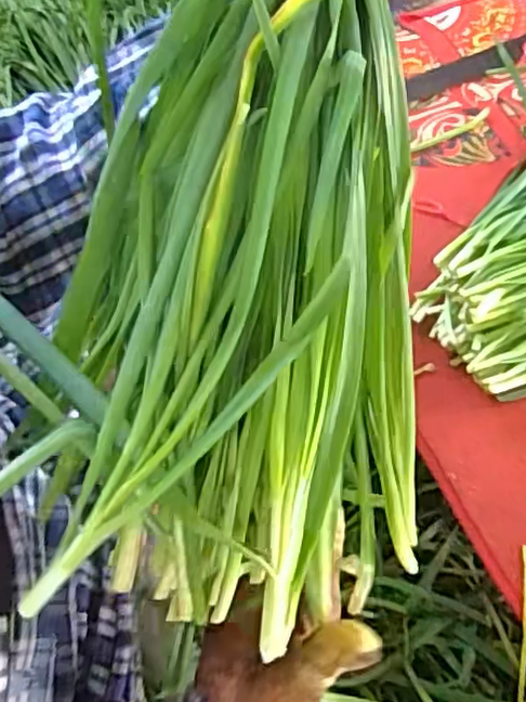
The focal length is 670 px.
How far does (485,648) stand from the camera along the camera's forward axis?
61.4 centimetres

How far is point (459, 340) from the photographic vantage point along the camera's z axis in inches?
21.88

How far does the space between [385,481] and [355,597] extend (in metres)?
0.051

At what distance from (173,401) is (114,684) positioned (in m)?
0.217

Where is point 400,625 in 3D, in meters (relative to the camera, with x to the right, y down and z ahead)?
(0.117, 0.221, 0.598)

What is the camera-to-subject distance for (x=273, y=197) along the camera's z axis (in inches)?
9.93

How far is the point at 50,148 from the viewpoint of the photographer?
340mm

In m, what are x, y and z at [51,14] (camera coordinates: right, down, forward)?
(-0.294, -0.470, 0.879)

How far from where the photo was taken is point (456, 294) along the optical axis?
539 millimetres

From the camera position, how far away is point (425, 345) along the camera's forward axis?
57.8 centimetres

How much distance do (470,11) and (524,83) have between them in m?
0.121

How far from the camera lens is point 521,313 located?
0.527 metres

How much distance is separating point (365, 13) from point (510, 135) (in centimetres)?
45.5

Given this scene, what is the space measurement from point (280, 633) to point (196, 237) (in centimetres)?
14.4

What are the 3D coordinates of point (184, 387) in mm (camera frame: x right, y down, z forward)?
(-28, 11, 252)

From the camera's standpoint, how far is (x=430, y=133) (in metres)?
0.655

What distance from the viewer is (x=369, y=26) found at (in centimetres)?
26.4
